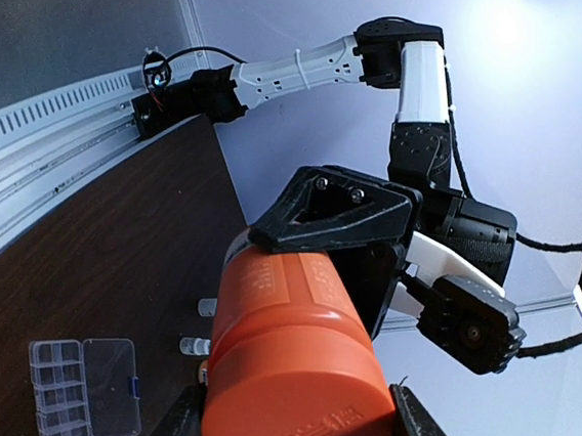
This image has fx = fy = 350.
Of the surface at (99, 171) and the surface at (563, 356), which is a longer way from the camera?
=> Of the surface at (99, 171) and the surface at (563, 356), the one farther from the camera is the surface at (563, 356).
Of the surface at (521, 248) and the surface at (118, 296), which is a longer way from the camera?
=> Of the surface at (521, 248) and the surface at (118, 296), the one farther from the camera is the surface at (521, 248).
Of the surface at (222, 402) and the surface at (356, 44), which is a longer way from the camera?
=> Of the surface at (222, 402) and the surface at (356, 44), the one farther from the camera is the surface at (356, 44).
Estimate depth: the surface at (177, 166). (in inches)
=> Relative to the camera, the surface at (177, 166) sits at a depth of 23.4 inches.
How far are the surface at (99, 171) and the surface at (118, 296) from each other in inches?
=> The direct distance between the surface at (99, 171) and the surface at (118, 296) works out to 6.7 inches.
Tell me how far it is between the surface at (521, 248) and the surface at (563, 356). (in inches)
=> The actual distance between the surface at (521, 248) and the surface at (563, 356) is close to 13.7 inches.
What distance is there between the surface at (356, 44) and the surface at (177, 166) in inches?
=> The 3D distance between the surface at (356, 44) and the surface at (177, 166) comes to 14.3 inches.
